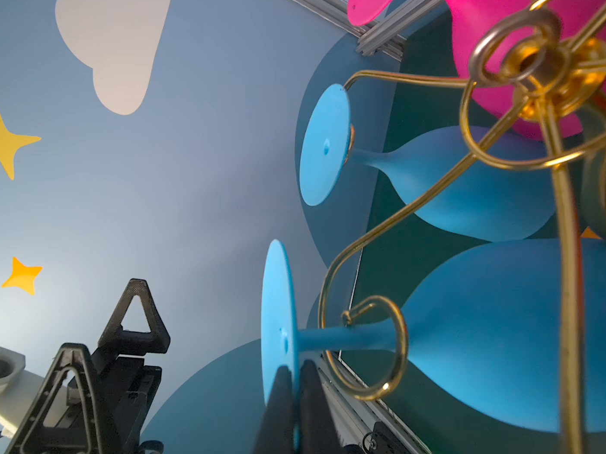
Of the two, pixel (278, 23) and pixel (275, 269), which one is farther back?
Pixel (278, 23).
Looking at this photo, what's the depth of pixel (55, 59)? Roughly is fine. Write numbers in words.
Four hundred fifty-seven millimetres.
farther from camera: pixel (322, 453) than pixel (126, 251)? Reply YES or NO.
NO.
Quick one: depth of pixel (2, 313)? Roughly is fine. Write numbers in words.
Four hundred seventy millimetres.
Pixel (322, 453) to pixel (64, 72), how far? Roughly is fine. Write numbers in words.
Six hundred forty-one millimetres.
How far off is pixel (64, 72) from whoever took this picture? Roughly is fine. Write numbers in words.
Four hundred sixty-three millimetres.
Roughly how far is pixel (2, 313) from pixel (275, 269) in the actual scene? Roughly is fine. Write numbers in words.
Six hundred sixteen millimetres.
